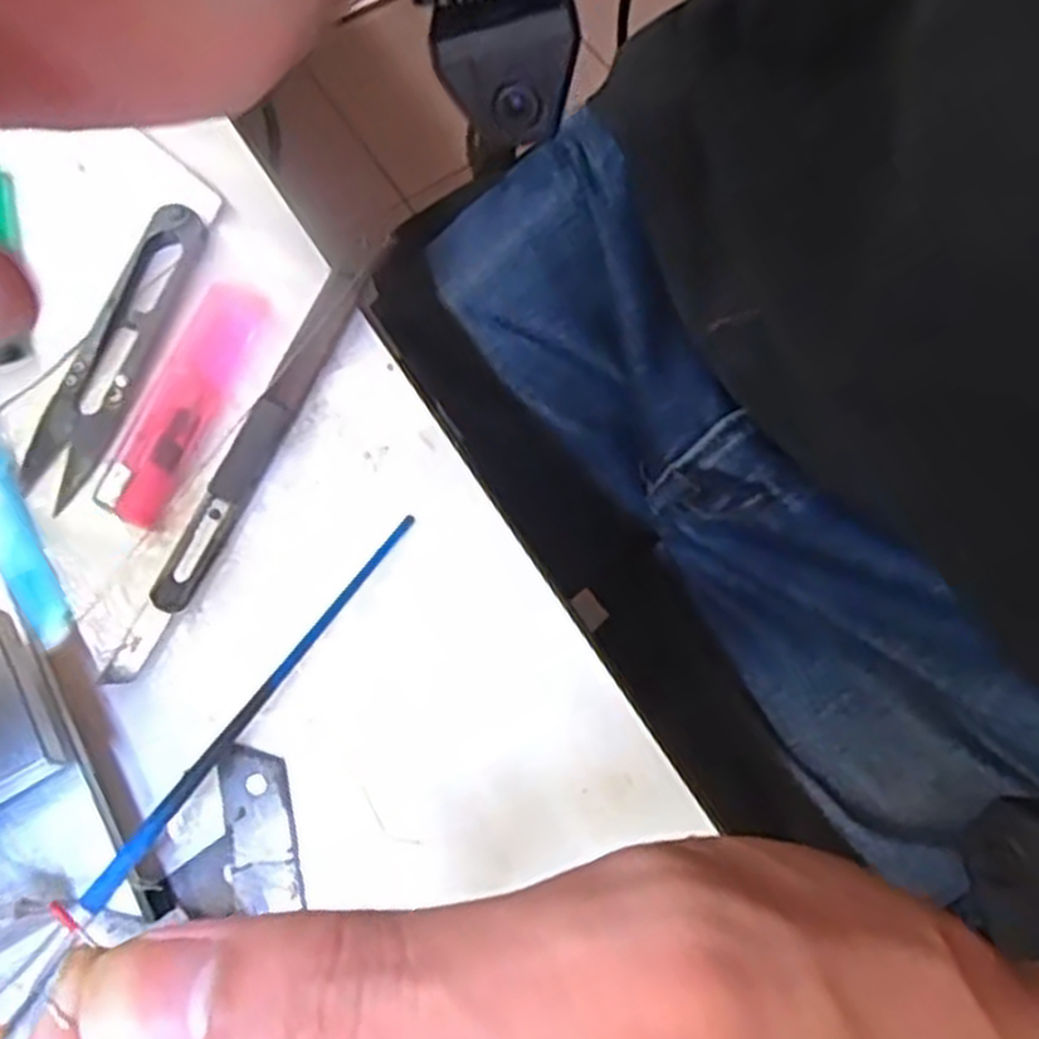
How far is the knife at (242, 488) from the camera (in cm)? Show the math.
Opposite edges: (370, 256), (116, 684)
Real span across the view ≈ 14.4 cm
Apparent span = √((370 − 116)² + (684 − 256)²) = 498 px
Focal length ≈ 980 px
Distance from the camera = focal length × real span ÷ apparent span = 980 × 14.4 ÷ 498 = 28.3 cm
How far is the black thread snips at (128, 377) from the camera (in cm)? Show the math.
Opposite edges: (182, 204), (28, 493)
Real span across the view ≈ 10.1 cm
Apparent span = √((182 − 28)² + (493 − 204)²) = 327 px
Distance from the camera = focal length × real span ÷ apparent span = 980 × 10.1 ÷ 327 = 30.3 cm
